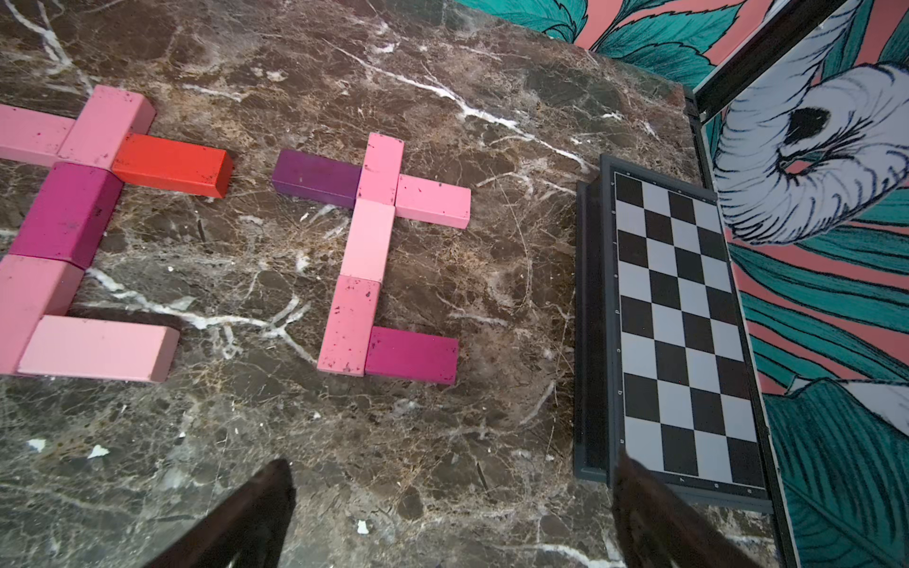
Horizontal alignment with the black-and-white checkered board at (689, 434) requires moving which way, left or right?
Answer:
I'd say right.
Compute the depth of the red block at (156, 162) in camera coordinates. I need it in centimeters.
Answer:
Estimated at 21.3 cm.
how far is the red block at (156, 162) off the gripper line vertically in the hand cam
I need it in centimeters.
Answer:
6.5 cm up relative to the gripper axis.
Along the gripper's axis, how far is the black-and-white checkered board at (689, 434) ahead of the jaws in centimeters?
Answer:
Still 9.5 cm.
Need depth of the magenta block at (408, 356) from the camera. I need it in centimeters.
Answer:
I'd estimate 21.4 cm.
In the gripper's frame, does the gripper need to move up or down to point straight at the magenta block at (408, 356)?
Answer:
Move the gripper down.
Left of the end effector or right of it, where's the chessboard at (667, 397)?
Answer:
Easy: right.
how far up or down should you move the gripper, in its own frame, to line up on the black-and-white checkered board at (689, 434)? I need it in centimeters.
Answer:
It's 9.4 cm down in the gripper's frame.
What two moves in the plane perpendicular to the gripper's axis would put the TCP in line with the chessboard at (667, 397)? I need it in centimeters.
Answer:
It's 15.3 cm right and 7.5 cm down.
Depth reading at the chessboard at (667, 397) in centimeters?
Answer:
It's 22.6 cm away.
